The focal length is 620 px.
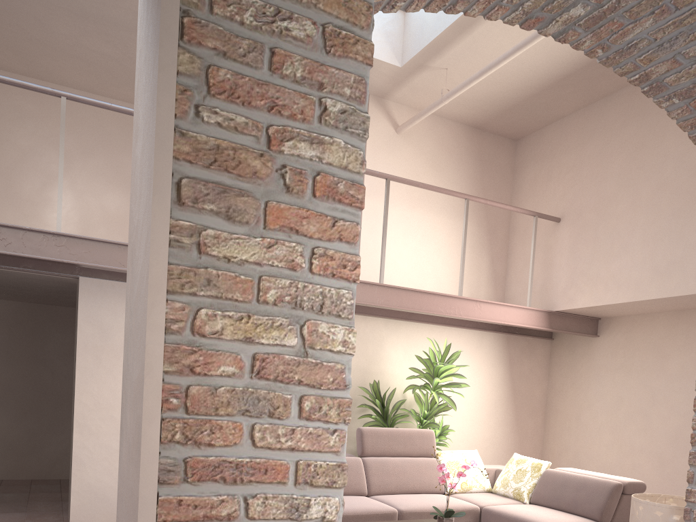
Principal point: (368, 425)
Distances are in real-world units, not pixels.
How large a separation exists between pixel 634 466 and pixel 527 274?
2.37 m

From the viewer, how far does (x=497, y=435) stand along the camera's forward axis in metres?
7.20

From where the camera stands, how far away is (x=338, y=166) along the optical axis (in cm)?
134

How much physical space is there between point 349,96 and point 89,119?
6567 millimetres

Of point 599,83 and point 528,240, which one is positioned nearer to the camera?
point 599,83

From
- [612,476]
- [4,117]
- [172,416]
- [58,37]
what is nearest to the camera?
[172,416]

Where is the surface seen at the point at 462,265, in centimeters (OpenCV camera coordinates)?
(90, -154, 594)

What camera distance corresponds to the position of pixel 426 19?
5309 millimetres

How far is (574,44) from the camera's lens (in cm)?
210

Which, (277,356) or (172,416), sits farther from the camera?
(277,356)

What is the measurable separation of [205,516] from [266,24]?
1.00 m

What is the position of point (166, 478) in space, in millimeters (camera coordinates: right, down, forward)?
(-400, 105, 1217)

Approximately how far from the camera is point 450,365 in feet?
19.1

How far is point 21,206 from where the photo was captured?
251 inches

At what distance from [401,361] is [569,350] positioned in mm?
2122

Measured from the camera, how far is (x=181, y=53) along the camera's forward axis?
1170 mm

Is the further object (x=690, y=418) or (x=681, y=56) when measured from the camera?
(x=690, y=418)

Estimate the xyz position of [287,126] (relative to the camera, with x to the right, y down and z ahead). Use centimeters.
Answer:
(-17, -62, 128)

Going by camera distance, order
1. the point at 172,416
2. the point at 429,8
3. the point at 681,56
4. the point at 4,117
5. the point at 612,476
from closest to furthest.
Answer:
1. the point at 172,416
2. the point at 429,8
3. the point at 681,56
4. the point at 612,476
5. the point at 4,117

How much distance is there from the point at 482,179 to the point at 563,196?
979mm

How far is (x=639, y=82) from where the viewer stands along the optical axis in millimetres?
2241

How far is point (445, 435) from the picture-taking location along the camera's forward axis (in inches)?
241

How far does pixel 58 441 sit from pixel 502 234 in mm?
5728
